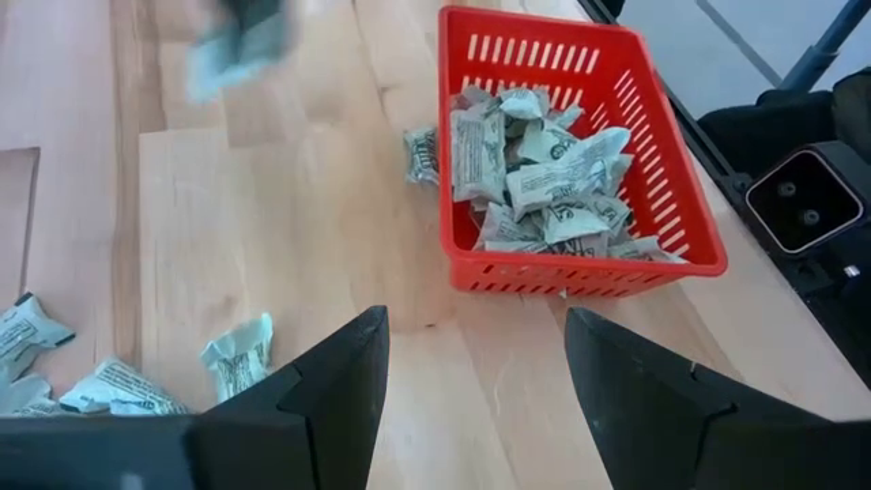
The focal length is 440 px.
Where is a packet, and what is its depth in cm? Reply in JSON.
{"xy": [234, 355], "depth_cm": 17.7}
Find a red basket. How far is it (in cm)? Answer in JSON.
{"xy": [504, 49], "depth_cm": 24.1}
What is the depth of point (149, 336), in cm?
18.1
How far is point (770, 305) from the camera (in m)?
0.23
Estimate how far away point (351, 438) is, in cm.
7.5
